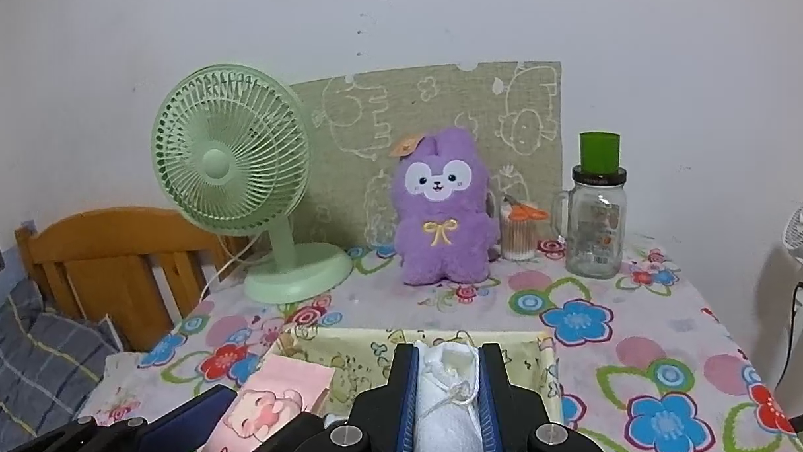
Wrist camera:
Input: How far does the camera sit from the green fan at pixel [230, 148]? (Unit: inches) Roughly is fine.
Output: About 16 in.
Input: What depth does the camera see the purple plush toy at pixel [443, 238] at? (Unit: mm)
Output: Depth: 517 mm.
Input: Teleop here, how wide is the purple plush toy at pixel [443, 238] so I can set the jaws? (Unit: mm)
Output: Probably around 119 mm.
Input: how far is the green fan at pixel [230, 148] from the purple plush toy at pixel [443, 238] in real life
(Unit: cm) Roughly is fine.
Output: Best guess: 28 cm.
